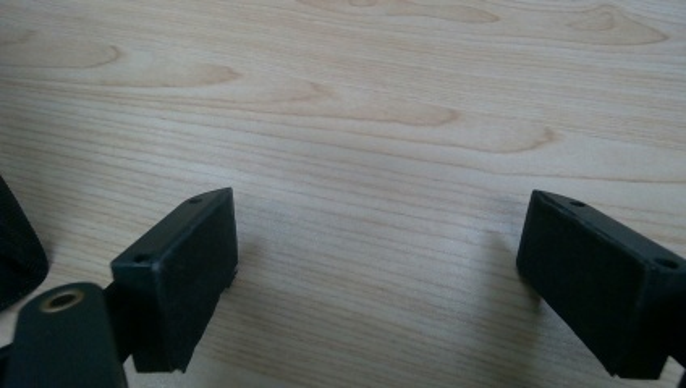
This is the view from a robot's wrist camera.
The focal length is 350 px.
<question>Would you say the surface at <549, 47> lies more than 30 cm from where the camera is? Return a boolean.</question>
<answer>false</answer>
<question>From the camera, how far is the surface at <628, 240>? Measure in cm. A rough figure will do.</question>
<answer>roughly 6 cm</answer>
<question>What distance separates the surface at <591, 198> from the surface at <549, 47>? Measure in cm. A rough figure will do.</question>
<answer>roughly 7 cm</answer>
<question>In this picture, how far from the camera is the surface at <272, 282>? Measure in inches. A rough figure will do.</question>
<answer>roughly 4 in</answer>
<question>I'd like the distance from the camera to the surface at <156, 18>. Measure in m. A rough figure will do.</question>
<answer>roughly 0.15 m</answer>
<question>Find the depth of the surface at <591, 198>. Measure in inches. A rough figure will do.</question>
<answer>roughly 4 in</answer>
